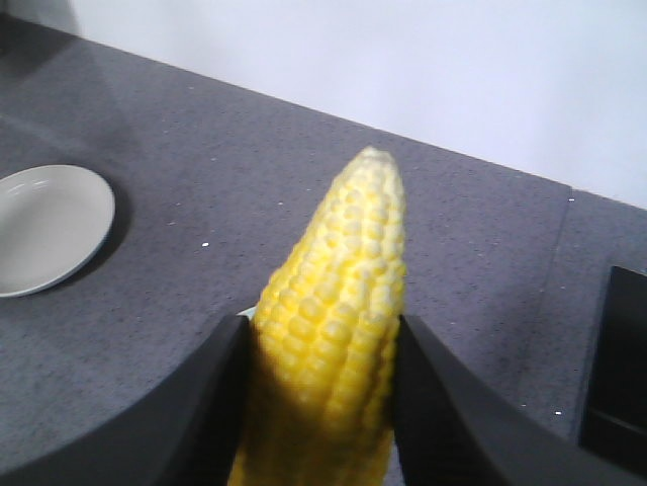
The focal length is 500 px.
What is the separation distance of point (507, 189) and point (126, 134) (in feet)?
1.801

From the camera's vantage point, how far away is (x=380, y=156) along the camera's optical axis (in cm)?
12.1

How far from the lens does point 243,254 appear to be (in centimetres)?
59.8

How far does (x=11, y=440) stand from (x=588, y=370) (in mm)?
565

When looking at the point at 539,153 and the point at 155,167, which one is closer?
the point at 539,153

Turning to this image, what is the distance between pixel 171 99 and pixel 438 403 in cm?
78.9

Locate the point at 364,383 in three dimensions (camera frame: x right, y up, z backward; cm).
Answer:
(0.8, -3.3, -10.5)

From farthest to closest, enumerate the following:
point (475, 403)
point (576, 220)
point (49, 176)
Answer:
point (49, 176) > point (576, 220) > point (475, 403)

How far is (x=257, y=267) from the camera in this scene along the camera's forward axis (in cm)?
58.5

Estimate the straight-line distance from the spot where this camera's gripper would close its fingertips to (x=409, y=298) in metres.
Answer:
0.445

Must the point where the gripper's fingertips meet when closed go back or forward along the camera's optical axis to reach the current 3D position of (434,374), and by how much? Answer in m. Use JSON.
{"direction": "back", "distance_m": 0.032}

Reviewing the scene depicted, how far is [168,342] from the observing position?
0.530m

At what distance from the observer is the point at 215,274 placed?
0.581 m

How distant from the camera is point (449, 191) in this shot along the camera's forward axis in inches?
25.56

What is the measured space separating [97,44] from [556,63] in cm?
76.0

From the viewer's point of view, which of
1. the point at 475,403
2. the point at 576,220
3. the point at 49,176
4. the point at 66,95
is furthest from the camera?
the point at 66,95

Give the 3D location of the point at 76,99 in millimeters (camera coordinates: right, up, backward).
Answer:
(-398, 205, -799)

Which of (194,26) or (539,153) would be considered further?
(194,26)

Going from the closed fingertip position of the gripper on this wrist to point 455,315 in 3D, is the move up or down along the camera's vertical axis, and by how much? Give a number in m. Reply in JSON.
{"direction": "down", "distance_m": 0.065}

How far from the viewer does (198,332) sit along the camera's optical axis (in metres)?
0.536

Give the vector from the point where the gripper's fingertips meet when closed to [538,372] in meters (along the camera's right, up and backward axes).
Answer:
(0.213, -0.114, -0.380)

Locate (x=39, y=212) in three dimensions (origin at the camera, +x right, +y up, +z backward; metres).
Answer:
(-0.368, 0.021, -0.645)

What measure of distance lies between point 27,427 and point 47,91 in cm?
55.8

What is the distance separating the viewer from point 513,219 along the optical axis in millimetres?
619

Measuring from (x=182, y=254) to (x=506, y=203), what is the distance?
1.346ft

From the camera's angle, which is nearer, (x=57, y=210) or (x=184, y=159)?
(x=57, y=210)

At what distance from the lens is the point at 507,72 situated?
57.2 cm
